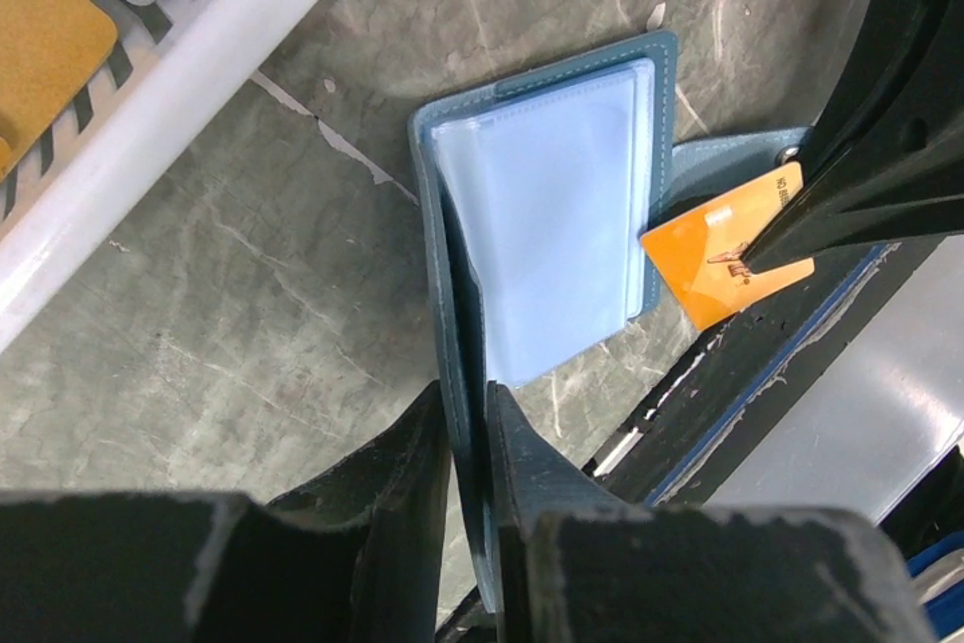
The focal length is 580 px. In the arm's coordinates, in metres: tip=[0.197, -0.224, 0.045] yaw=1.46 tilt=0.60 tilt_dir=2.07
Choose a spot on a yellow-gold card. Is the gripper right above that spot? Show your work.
Yellow-gold card: at (696, 244)
Spot straight below the gripper: (410, 322)
Offset right in the image ≈ 0.105 m
Offset up in the image ≈ 0.010 m
Image right, in the arm's axes = (cos(yaw), sin(yaw)) = (cos(1.46), sin(1.46)) = (0.111, 0.994)
Image up, in the arm's axes = (-sin(yaw), cos(yaw)) = (-0.994, 0.111)
Move = offset right × image right + offset up × image up = 0.105 × (0.111, 0.994) + 0.010 × (-0.994, 0.111) = (0.002, 0.105) m
Target = tip + move = (0.197, -0.224) + (0.002, 0.105) = (0.199, -0.119) m
Distance to move = √(0.002² + 0.105²) = 0.105 m
Lined up (within 0.02 m)? 0.105 ≥ 0.02, so no
